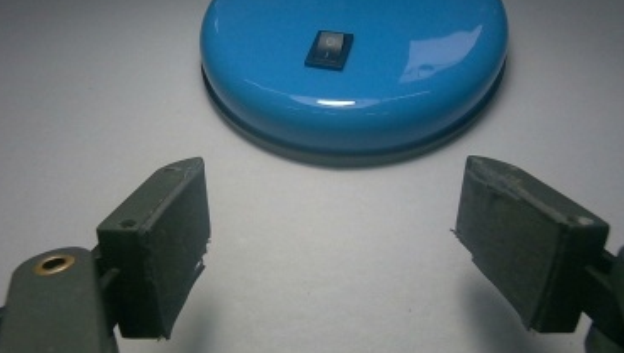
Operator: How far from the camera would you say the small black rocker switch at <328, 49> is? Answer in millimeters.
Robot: 146 millimeters or so.
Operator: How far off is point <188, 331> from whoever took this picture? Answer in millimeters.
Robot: About 116 millimeters.
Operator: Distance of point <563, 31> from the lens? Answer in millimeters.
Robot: It's 185 millimeters away.
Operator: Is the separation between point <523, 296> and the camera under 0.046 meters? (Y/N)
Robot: N
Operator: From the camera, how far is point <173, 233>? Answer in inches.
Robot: 2.9 inches, roughly.
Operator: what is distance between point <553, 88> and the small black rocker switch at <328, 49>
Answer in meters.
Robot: Roughly 0.103 meters.
